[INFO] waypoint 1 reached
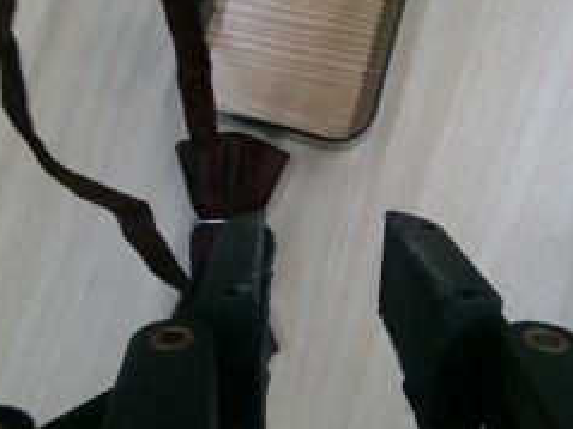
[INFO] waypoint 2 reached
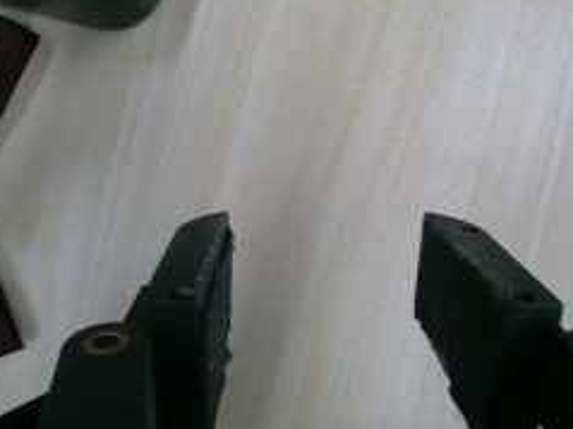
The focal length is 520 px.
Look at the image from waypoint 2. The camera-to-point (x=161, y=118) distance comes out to 17.6 centimetres.
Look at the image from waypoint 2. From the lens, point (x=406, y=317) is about 17.3 centimetres away.
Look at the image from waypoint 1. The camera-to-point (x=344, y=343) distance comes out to 27.1 centimetres.
